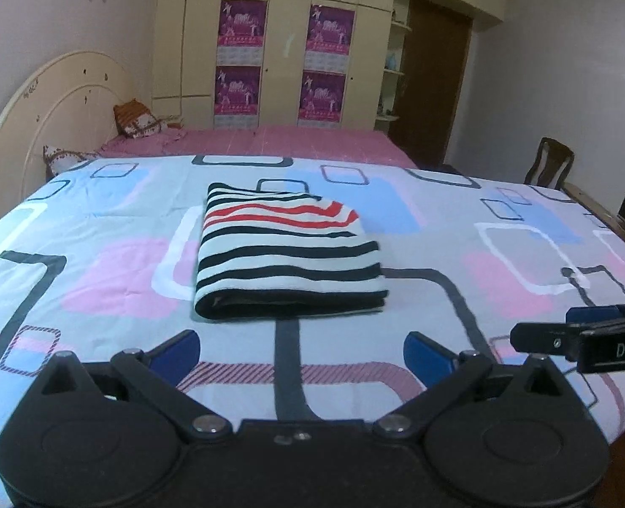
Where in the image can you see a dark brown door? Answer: 435,87
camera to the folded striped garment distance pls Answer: Around 0.37 meters
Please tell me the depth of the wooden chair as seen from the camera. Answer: Around 1.91 meters
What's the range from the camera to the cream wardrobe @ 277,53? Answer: Around 2.19 meters
